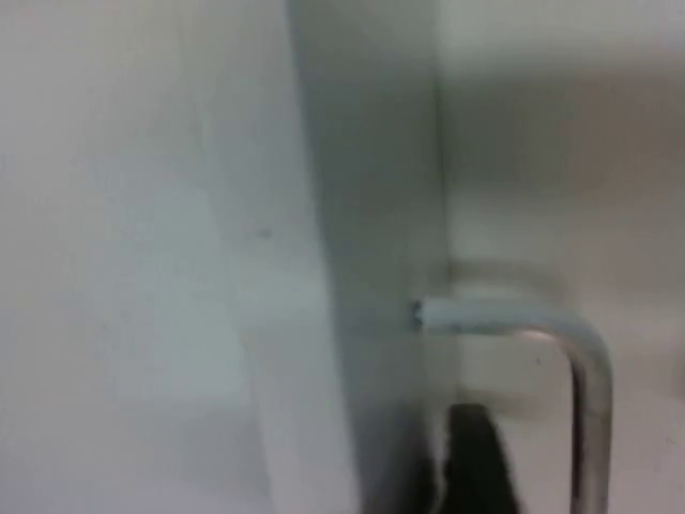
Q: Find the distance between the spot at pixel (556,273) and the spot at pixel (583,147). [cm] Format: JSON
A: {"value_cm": 2.6}
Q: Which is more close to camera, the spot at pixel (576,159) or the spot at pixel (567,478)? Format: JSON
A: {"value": "spot at pixel (576,159)"}
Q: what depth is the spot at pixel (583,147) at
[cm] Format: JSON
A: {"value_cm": 12.4}
